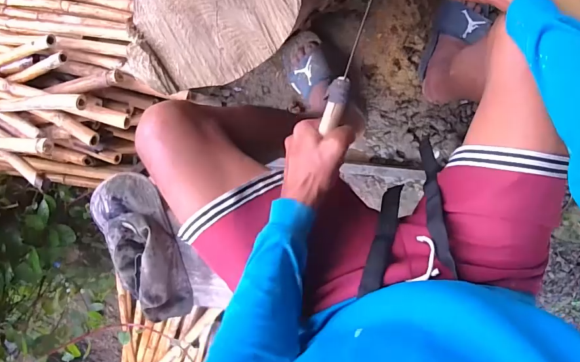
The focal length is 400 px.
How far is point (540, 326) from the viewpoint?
0.24 m

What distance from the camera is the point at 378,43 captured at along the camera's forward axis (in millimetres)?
842

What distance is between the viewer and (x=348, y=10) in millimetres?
826

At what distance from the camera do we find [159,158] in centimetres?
51.6

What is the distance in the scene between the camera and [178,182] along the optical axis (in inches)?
20.21

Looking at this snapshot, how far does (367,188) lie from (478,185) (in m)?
0.58

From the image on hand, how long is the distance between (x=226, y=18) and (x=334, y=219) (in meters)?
0.29

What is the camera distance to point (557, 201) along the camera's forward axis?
397 mm

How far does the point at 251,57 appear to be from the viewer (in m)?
0.49

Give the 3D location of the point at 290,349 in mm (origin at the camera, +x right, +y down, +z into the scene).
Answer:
(-3, 184, 414)

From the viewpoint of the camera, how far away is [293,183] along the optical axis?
17.54 inches

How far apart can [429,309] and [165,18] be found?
45.6cm

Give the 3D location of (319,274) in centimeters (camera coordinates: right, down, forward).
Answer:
(3.5, 11.4, 48.2)

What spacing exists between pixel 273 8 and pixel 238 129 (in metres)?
0.19

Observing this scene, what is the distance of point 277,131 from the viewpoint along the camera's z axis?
0.64m

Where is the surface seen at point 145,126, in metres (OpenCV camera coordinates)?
(-0.197, -0.072, 0.520)

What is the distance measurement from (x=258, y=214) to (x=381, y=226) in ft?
0.51
